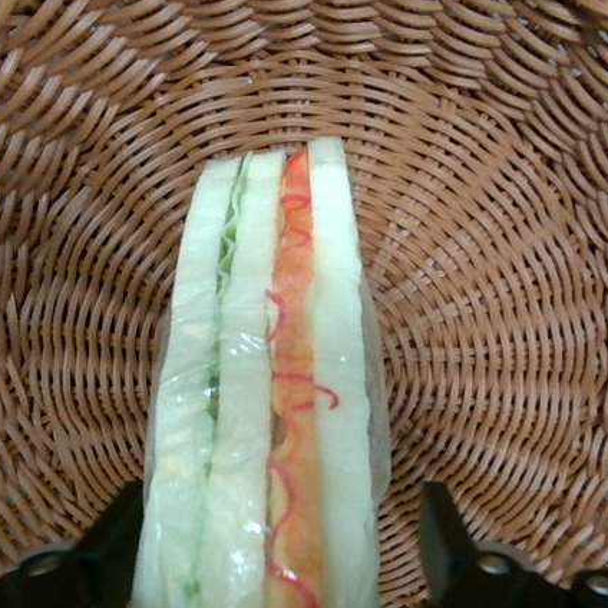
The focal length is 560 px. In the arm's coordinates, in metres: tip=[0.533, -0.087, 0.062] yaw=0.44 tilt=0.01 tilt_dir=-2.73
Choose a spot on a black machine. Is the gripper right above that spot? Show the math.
Black machine: at (56, 607)
Going straight down, the gripper lands at: (291, 499)
Error right in the image: about -0.035 m
Error up in the image: about 0.014 m (as if seen from straight overhead; perspective puts the point's pixel below the landing spot)
Image right, in the arm's axes = (cos(yaw), sin(yaw)) = (cos(0.44), sin(0.44)) = (0.905, 0.426)
Image up, in the arm's axes = (-sin(yaw), cos(yaw)) = (-0.426, 0.905)
Move = error right * image right + error up * image up = -0.035 * (0.905, 0.426) + 0.014 * (-0.426, 0.905) = (-0.038, -0.002) m
New position = tip + move = (0.533, -0.087) + (-0.038, -0.002) = (0.495, -0.089) m
Distance to move = sqrt((-0.038)^2 + (-0.002)^2) = 0.038 m
Lined up (within 0.02 m)? 0.038 >= 0.02, so no
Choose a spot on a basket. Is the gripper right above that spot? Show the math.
Basket: at (568, 171)
Going straight down, the gripper lands at: (291, 499)
Error right in the image: about 0.094 m
Error up in the image: about 0.097 m
Image right, in the arm's axes = (cos(yaw), sin(yaw)) = (cos(0.44), sin(0.44)) = (0.905, 0.426)
Image up, in the arm's axes = (-sin(yaw), cos(yaw)) = (-0.426, 0.905)
Move = error right * image right + error up * image up = 0.094 * (0.905, 0.426) + 0.097 * (-0.426, 0.905) = (0.044, 0.128) m
New position = tip + move = (0.533, -0.087) + (0.044, 0.128) = (0.577, 0.041) m
Distance to move = sqrt(0.044^2 + 0.128^2) = 0.135 m
Lined up (within 0.02 m)? 0.135 >= 0.02, so no
